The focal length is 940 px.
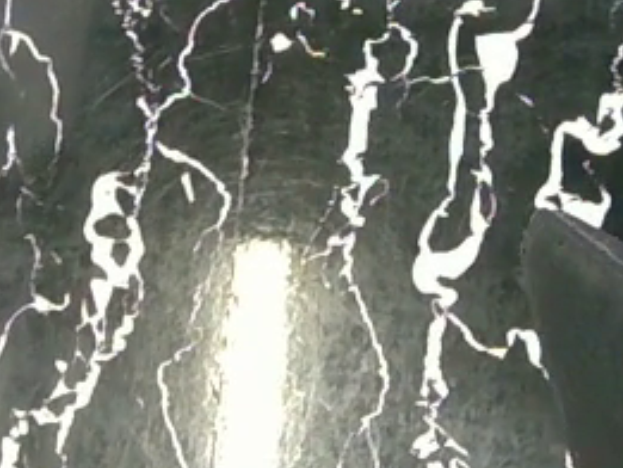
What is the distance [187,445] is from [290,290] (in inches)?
2.73

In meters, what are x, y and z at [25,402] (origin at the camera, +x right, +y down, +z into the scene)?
(-0.113, 0.066, 0.375)

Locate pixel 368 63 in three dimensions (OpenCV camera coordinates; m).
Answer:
(0.021, -0.062, 0.336)

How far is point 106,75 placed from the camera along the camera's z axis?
14.45 inches

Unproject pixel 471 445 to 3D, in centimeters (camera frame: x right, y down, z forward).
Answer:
(5.3, 6.9, 32.4)

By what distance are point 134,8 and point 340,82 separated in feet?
0.301

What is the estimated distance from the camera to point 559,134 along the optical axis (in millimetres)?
316

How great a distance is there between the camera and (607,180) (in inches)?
12.27

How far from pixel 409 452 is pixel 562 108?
0.127 metres

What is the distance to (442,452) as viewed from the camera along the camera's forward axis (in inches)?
12.88

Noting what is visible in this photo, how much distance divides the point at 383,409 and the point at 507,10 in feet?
0.473

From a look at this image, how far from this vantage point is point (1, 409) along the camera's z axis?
0.378 meters

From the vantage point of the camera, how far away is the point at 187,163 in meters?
0.356

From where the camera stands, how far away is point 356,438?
33.5 cm

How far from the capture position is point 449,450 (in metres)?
0.326

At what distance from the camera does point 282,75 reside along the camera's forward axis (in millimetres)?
345
